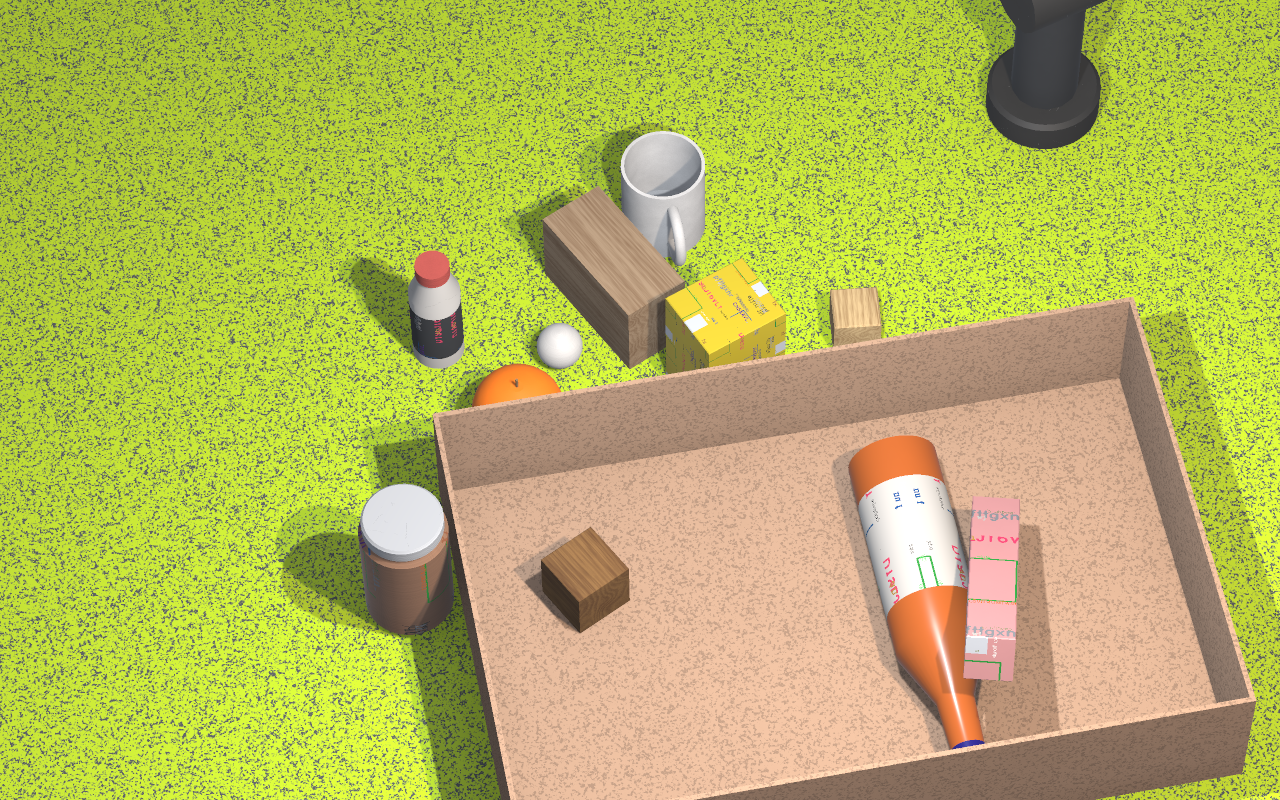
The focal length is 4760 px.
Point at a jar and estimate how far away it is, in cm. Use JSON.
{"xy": [406, 559], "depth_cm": 387.9}
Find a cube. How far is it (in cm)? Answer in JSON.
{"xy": [854, 315], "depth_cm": 410.4}
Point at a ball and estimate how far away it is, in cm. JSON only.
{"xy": [559, 345], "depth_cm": 409.6}
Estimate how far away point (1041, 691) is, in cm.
394.1
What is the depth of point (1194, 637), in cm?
396.7
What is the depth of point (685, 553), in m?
4.018
